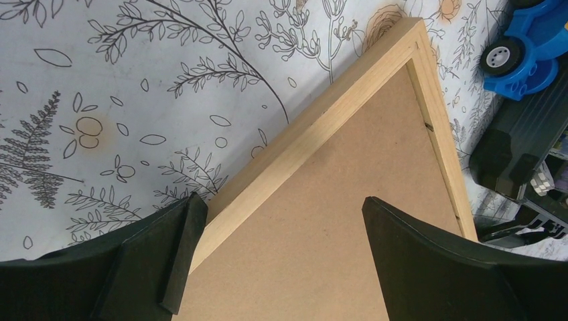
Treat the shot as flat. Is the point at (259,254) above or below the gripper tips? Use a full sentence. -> The point at (259,254) appears below the gripper tips in the shot.
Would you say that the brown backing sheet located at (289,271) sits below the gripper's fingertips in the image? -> Yes.
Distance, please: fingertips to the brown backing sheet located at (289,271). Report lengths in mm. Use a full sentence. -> The brown backing sheet located at (289,271) sits 74 millimetres from the gripper's fingertips.
